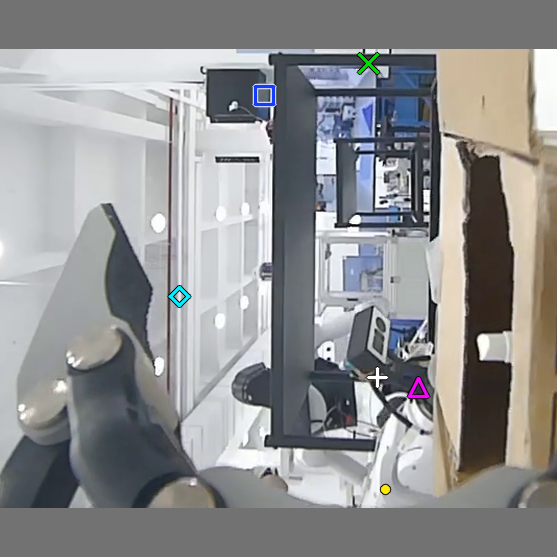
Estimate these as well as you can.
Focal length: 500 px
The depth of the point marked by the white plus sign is 57 cm.
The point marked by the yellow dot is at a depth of 66 cm.
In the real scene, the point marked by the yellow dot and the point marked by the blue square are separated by 380 cm, point to point.
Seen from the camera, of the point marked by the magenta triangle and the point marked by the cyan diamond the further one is the point marked by the cyan diamond.
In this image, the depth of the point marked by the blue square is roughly 407 cm.
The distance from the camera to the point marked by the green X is 93 cm.
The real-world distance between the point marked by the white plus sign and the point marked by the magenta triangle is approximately 5 cm.
